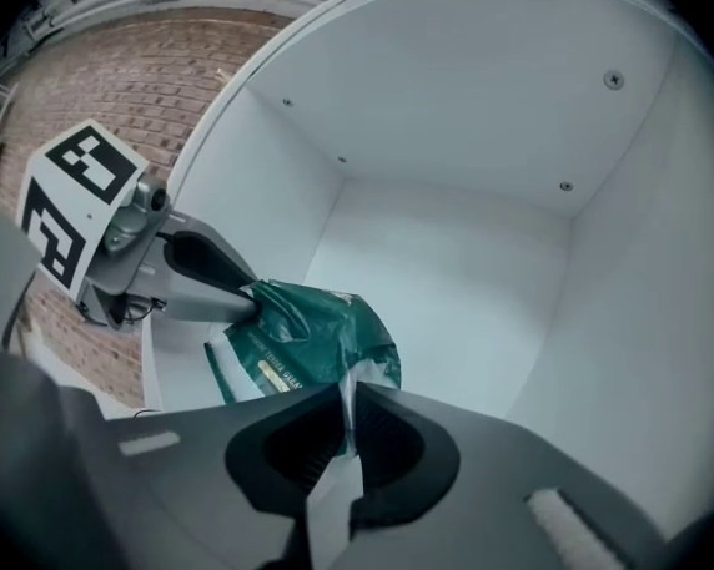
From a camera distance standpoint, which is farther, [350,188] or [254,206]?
[350,188]

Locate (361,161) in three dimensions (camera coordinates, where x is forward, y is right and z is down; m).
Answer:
(0.273, 0.008, -0.198)

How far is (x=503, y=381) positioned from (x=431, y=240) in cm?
19.7

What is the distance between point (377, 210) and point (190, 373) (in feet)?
1.47

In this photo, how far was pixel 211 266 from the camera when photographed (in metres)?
0.15

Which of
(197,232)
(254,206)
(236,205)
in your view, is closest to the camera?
(197,232)

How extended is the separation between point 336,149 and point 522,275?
0.31 metres

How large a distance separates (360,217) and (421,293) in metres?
0.16

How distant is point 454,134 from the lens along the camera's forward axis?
153mm

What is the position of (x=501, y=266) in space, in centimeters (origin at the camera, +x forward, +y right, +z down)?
(19.5, 17.2, -2.3)

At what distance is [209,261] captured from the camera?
0.477 feet

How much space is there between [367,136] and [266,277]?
0.836ft

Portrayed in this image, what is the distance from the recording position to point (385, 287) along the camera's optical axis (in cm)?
26.9

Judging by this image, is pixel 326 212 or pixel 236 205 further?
pixel 326 212

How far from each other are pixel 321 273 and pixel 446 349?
0.23 m

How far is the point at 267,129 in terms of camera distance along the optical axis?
0.655ft

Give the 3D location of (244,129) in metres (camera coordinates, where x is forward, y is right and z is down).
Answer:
(0.177, -0.140, -0.199)

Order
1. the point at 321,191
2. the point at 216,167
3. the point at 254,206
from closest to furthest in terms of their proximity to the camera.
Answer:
the point at 216,167
the point at 254,206
the point at 321,191

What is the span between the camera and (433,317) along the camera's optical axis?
0.23m

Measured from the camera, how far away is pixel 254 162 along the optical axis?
0.680 feet

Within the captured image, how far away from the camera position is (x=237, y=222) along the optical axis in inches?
8.76

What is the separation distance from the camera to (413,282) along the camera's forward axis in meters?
0.25

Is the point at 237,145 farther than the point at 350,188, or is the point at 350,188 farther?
the point at 350,188
